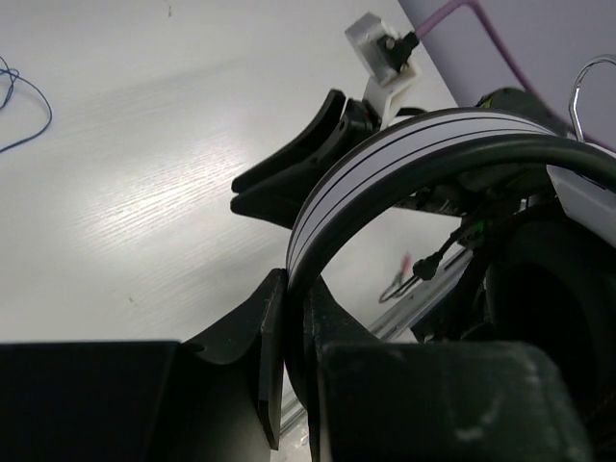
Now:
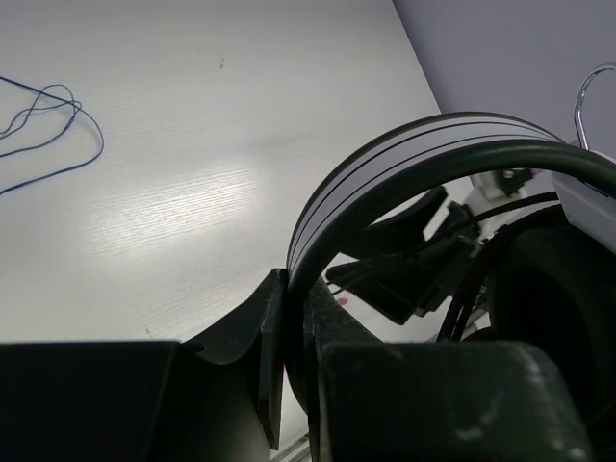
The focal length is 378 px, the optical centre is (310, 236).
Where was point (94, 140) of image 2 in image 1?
[40, 108]
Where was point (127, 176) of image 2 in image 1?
[84, 144]
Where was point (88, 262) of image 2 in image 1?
[56, 237]
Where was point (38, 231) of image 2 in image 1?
out of view
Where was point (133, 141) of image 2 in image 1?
[84, 105]
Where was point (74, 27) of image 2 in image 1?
out of view
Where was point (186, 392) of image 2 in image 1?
on the gripper
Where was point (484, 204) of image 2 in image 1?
moved
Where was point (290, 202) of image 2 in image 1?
hidden
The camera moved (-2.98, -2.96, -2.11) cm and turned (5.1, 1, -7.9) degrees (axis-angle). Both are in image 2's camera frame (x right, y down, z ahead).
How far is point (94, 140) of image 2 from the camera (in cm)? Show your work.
Same point in image 1: (40, 108)
Lens distortion: small
Without the rotation = (40, 108) rotated by (-5.1, -1, 7.9) degrees = (56, 108)
Parallax in x = 56 - 94 = -38 px
Pixels from centre = 56 - 310 = -254 px
Depth = (focal length × move right - pixels from centre × move ahead) / parallax = (378 × (-2.98) - (-254) × (-2.11)) / (-38) = (-1126.44 - 535.94) / (-38) = -1662.38 / (-38) = 43.7 cm
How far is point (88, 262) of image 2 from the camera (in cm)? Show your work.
Same point in image 1: (56, 237)
Lens distortion: small
Without the rotation = (56, 237) rotated by (-5.1, -1, 7.9) degrees = (46, 235)
Parallax in x = 46 - 88 = -42 px
Pixels from centre = 46 - 310 = -264 px
Depth = (focal length × move right - pixels from centre × move ahead) / parallax = (378 × (-2.98) - (-264) × (-2.11)) / (-42) = (-1126.44 - 557.04) / (-42) = -1683.48 / (-42) = 40.1 cm
